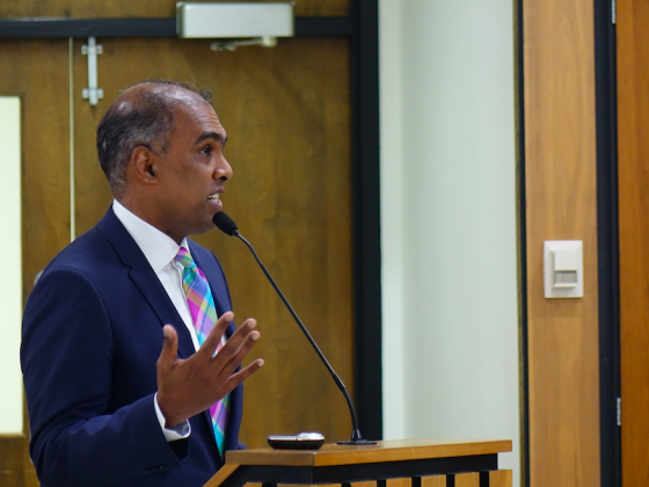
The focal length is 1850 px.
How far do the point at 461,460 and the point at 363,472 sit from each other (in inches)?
9.7

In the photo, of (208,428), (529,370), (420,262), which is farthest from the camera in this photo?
(420,262)

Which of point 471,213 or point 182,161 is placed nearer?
point 182,161

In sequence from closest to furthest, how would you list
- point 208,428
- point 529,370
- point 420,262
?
point 208,428 < point 529,370 < point 420,262

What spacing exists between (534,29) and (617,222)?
0.54 meters

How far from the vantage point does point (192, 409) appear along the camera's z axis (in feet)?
7.97

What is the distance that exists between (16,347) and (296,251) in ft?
3.34

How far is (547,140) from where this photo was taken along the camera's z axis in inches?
187

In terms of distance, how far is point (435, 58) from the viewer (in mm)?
5734

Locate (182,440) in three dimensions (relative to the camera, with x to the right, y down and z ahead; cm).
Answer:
(-20, 28, 263)

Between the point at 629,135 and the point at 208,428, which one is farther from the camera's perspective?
the point at 629,135

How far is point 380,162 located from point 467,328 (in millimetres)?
1278

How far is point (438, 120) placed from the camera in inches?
223

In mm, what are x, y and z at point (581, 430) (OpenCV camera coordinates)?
(652, 475, 4714)

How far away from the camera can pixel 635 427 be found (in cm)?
470

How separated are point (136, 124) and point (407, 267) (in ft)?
10.1

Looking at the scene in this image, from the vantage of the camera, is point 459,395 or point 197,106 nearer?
point 197,106

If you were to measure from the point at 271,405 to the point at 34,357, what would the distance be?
3.60 metres

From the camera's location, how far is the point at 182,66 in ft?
20.9

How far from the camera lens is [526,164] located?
4736 mm

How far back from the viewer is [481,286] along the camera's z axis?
16.8 feet

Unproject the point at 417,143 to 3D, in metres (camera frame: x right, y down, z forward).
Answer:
(0.30, -0.33, 6.03)

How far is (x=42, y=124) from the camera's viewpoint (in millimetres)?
6292
